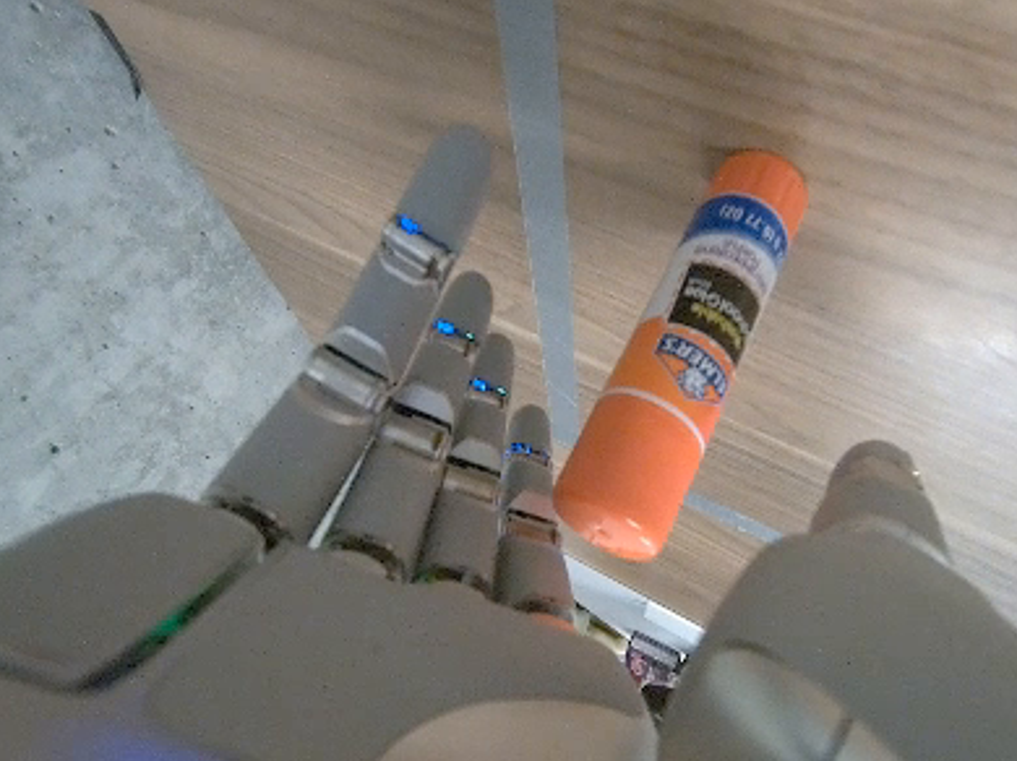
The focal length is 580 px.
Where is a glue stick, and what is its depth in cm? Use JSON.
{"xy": [689, 345], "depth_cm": 12.7}
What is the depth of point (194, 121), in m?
0.276
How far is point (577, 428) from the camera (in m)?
0.338
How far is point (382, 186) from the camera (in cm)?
24.5
